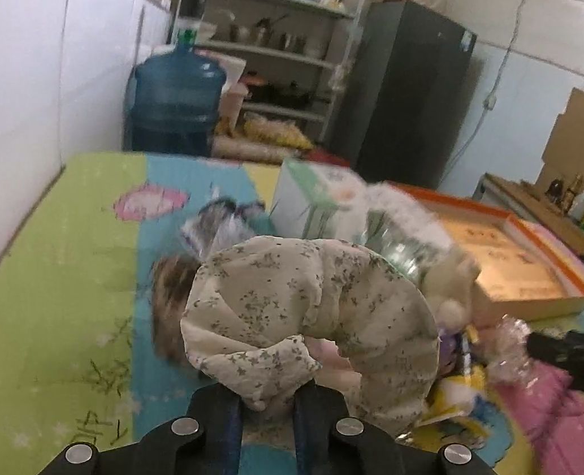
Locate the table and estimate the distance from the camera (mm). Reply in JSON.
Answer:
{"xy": [52, 289], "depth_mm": 205}

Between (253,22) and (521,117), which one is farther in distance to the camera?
(253,22)

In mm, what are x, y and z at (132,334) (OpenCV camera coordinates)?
(-100, 60, 196)

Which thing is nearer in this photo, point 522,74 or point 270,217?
point 270,217

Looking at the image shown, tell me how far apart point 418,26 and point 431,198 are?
69.11 inches

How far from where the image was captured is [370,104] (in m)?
1.972

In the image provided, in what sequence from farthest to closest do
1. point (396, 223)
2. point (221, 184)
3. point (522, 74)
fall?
1. point (522, 74)
2. point (221, 184)
3. point (396, 223)

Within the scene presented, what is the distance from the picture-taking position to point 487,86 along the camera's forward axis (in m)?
1.919

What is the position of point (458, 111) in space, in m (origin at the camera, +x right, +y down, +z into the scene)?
(1.146, -0.883, 2.096)

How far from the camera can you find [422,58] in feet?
5.887

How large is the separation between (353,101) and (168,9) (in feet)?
4.244

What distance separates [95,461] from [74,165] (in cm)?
41.7

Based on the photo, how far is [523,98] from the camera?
5.399ft

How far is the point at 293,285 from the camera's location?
104 mm

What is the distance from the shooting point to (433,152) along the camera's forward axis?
87.50 inches

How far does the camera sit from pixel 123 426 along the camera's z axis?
5.69 inches

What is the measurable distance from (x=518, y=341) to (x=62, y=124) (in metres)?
0.561

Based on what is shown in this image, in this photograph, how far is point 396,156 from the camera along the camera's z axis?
2159 mm

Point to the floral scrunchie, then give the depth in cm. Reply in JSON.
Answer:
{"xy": [312, 317], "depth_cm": 10.4}
